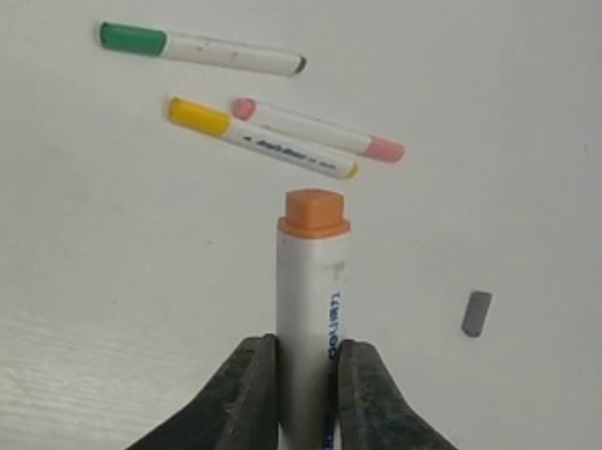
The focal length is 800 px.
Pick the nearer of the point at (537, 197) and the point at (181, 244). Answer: point at (181, 244)
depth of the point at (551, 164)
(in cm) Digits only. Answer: 62.7
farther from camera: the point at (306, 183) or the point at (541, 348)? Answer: point at (541, 348)
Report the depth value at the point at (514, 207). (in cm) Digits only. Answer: 58.4
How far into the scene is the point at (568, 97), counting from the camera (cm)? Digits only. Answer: 66.2
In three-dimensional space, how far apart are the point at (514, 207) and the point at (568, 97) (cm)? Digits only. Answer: 13.8
